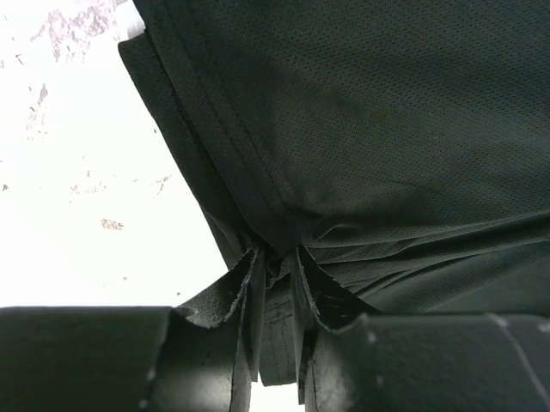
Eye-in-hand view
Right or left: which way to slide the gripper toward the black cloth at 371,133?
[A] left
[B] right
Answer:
B
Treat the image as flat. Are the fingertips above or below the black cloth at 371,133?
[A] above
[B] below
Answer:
B
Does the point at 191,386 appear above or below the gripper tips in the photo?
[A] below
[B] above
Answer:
A
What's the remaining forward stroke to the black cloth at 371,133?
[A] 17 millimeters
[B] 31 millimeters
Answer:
A
